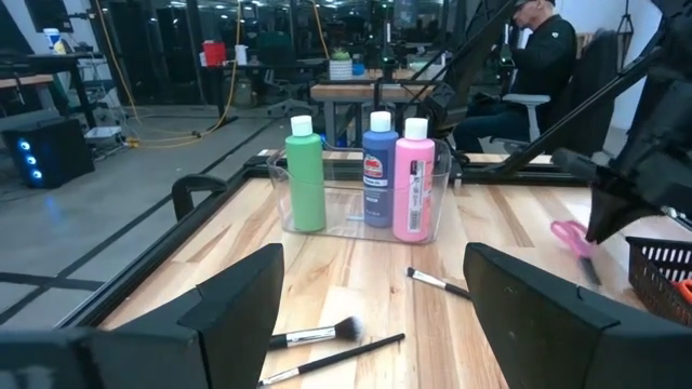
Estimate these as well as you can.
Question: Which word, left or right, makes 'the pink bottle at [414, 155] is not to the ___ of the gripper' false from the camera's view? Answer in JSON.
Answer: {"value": "right"}

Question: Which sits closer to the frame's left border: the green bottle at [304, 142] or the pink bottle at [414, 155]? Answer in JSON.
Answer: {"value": "the green bottle"}

